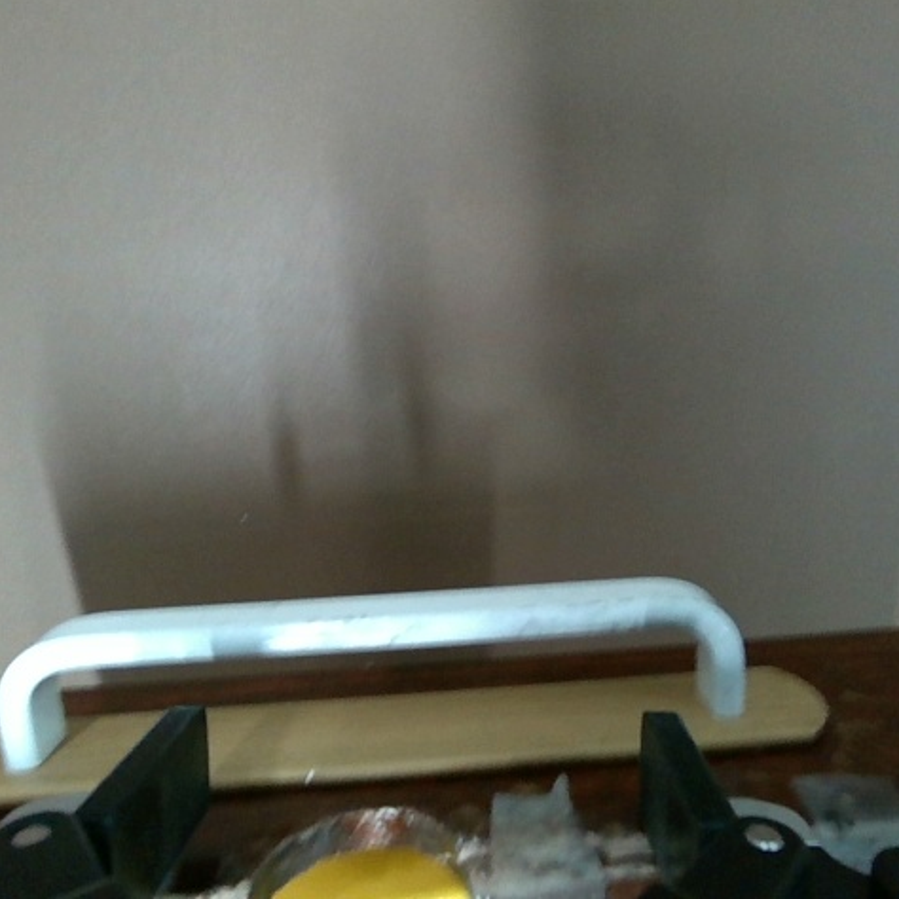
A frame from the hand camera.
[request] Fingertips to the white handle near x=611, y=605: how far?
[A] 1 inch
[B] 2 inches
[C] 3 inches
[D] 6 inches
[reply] [B] 2 inches
